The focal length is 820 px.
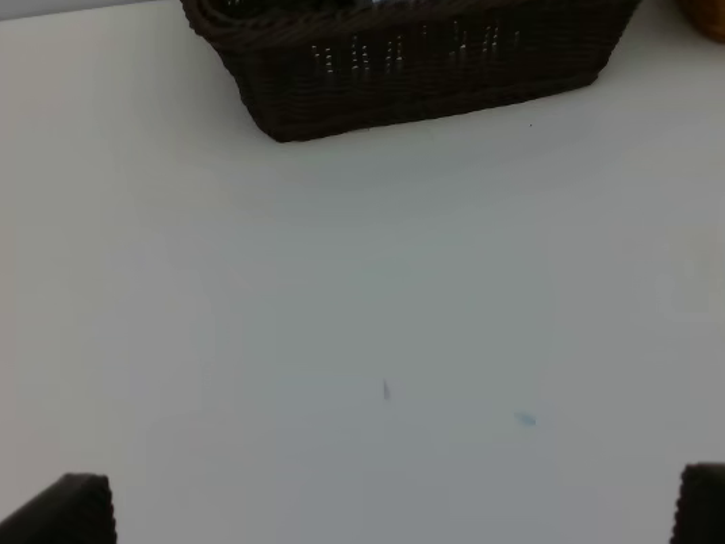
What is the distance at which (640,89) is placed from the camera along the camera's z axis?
572 millimetres

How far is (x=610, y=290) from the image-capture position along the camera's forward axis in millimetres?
463

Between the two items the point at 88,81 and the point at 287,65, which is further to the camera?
the point at 88,81

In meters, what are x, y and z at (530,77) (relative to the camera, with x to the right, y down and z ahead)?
(0.110, -0.127, 0.542)

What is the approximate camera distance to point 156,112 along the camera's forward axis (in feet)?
1.848

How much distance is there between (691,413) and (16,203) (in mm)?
407

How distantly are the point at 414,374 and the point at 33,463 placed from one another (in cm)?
19.4

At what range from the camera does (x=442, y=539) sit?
374mm

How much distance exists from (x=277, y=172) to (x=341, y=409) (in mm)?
178

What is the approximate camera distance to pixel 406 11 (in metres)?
0.467

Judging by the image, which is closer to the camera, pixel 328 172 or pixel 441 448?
pixel 441 448

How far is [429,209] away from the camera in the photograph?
505 millimetres

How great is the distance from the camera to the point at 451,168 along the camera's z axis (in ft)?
1.730

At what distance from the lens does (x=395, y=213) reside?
1.651ft

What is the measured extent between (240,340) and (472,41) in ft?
0.743

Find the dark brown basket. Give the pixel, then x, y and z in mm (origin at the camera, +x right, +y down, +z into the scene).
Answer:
(417, 54), at (33, -130, 498)

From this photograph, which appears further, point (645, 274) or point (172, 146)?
point (172, 146)

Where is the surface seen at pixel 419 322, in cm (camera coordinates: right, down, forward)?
(3.2, 2.8, 45.1)
